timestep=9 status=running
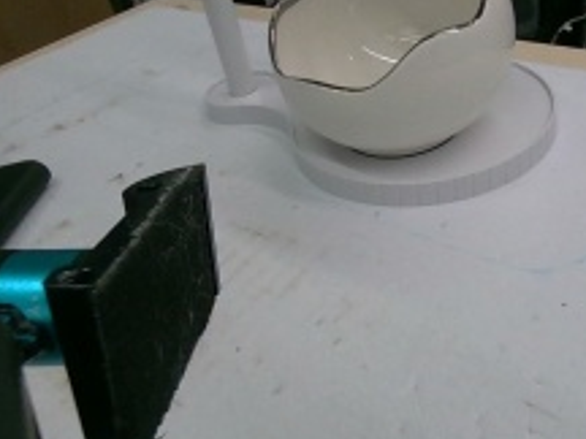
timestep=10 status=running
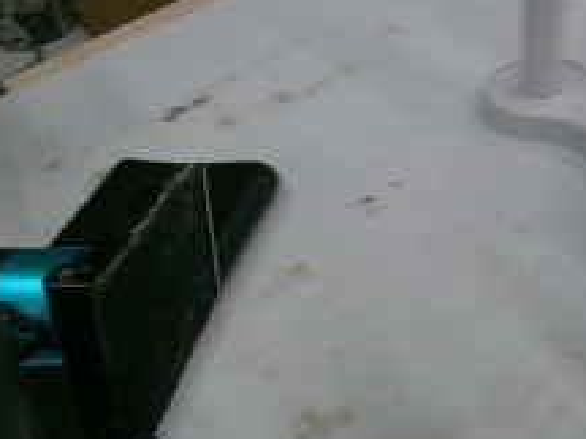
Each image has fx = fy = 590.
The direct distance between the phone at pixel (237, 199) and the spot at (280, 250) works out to 3.2 cm.
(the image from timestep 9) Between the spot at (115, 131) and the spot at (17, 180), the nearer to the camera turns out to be the spot at (17, 180).
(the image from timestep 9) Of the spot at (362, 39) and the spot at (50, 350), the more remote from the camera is the spot at (362, 39).
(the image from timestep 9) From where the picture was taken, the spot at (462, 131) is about 33.6 cm away.
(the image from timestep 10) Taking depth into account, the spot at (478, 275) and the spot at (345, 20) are 26.4 cm apart.
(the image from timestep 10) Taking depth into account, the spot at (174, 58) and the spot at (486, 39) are 22.8 cm apart.
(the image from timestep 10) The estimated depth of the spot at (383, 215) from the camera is 27.7 cm.
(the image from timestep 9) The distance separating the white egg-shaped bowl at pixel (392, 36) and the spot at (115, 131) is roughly 22.7 cm.
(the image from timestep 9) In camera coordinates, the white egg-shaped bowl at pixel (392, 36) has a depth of 36.8 cm.
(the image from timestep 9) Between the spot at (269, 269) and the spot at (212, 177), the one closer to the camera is the spot at (269, 269).
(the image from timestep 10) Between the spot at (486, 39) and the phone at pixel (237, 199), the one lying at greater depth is the spot at (486, 39).
